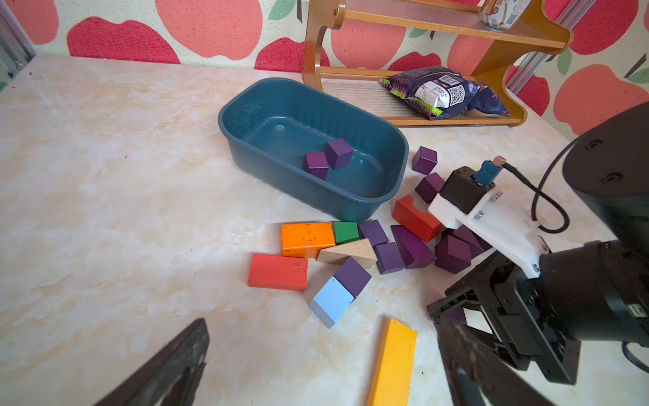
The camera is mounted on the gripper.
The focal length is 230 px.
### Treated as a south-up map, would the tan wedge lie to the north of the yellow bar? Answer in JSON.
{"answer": "no"}

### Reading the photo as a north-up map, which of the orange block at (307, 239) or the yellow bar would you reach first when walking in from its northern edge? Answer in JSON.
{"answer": "the orange block"}

